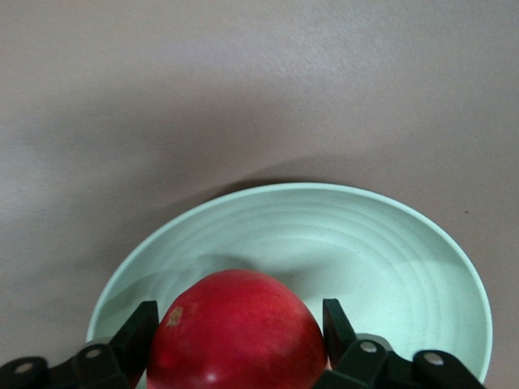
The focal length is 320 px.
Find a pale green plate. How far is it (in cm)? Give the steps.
Location: (346, 243)
Endpoints: (131, 253), (484, 291)
Apparent span = sqrt((484 - 131)^2 + (291 - 253)^2) = 355 px
True span: about 19.3 cm
Depth = focal length * true span / apparent span = 320 * 19.3 / 355 = 17.4 cm
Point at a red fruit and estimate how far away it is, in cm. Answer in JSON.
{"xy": [237, 331], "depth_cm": 11.6}
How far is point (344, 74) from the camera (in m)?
0.161
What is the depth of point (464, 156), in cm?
17.6
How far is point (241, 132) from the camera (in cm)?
16.7
